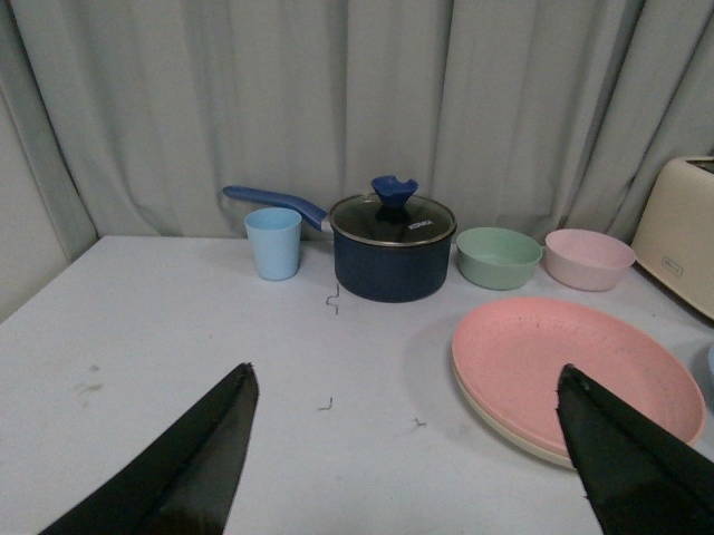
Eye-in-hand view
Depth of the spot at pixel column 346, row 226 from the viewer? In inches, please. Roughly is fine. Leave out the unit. 22
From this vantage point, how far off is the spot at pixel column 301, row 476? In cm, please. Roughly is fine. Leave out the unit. 36
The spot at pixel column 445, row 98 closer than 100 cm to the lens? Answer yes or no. yes
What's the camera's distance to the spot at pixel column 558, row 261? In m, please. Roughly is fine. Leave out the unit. 0.63
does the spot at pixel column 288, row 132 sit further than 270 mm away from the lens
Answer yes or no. yes
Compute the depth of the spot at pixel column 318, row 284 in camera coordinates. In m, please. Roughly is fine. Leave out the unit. 0.62
